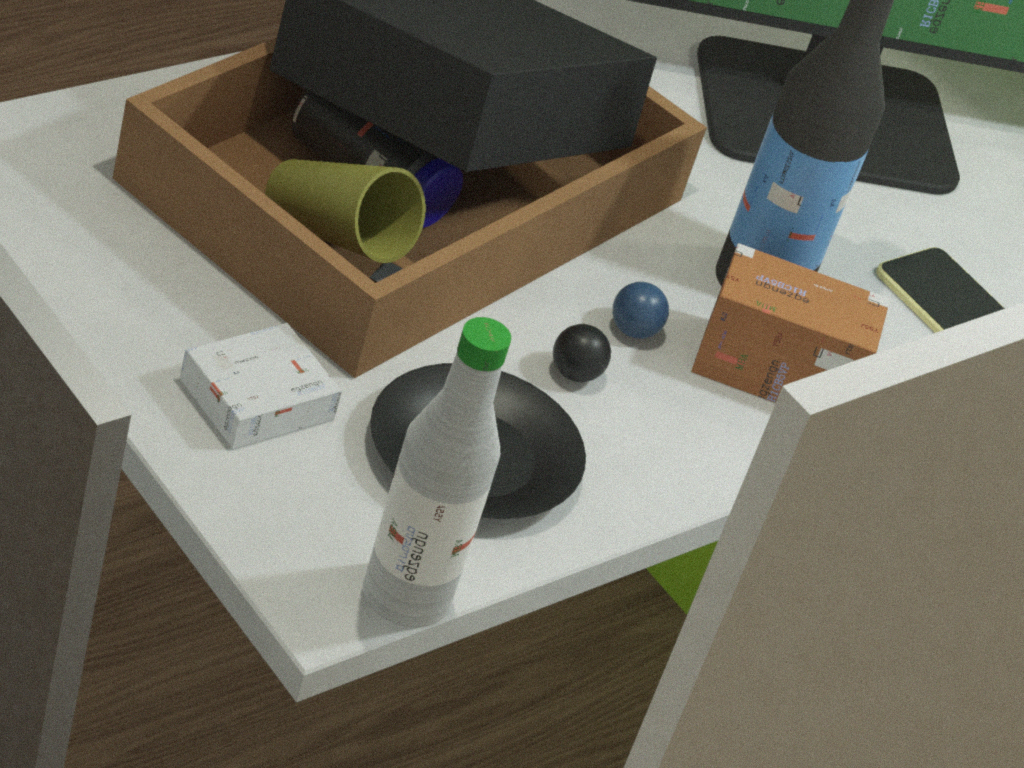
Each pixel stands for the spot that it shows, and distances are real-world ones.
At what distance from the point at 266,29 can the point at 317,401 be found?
77.33 inches

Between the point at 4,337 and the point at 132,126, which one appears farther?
the point at 132,126

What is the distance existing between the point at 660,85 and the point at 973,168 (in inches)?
10.99

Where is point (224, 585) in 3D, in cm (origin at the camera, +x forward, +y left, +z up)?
(168.5, 18.7, -13.1)

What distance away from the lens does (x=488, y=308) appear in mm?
1934

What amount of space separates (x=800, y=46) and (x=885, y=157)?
0.554ft

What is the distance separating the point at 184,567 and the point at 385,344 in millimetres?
1088

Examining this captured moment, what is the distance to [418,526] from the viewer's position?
1.620 m

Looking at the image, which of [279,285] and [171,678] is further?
[171,678]

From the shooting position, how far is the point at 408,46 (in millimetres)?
1874

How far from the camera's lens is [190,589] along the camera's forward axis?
2852mm

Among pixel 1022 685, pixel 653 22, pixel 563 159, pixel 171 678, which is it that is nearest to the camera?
pixel 1022 685

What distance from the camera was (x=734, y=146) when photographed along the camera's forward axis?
2.147 metres

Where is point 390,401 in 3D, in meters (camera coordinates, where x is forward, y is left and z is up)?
(1.811, 0.085, -0.012)

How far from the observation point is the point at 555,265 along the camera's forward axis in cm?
198.4

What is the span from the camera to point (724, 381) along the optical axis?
6.338 feet

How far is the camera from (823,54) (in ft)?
6.188

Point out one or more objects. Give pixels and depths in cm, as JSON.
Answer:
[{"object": "monitor", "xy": [910, 95], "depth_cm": 226.8}, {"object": "ball", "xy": [640, 310], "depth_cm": 192.0}]
